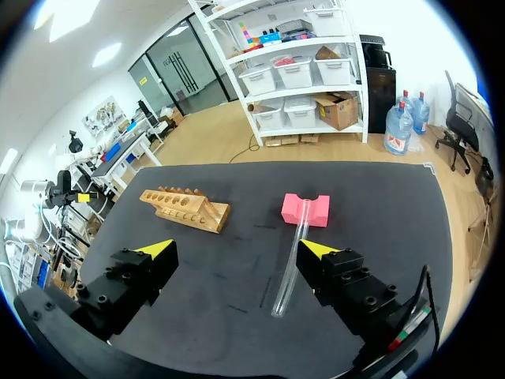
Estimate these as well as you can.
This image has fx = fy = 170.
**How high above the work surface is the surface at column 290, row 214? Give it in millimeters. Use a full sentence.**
The surface at column 290, row 214 is 35 millimeters above the work surface.

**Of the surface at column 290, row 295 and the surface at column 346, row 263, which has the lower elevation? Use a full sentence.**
The one that's lower is the surface at column 290, row 295.

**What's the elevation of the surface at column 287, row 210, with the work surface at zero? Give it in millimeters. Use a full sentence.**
Relative to the work surface, the height of the surface at column 287, row 210 is 38 millimeters.

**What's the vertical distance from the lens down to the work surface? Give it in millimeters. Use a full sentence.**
The lens's height over the work surface is 280 millimeters.

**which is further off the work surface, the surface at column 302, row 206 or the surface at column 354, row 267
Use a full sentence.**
The one that's higher is the surface at column 354, row 267.

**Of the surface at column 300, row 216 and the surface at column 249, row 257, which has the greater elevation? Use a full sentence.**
Of the surface at column 300, row 216 and the surface at column 249, row 257, the surface at column 300, row 216 is higher.

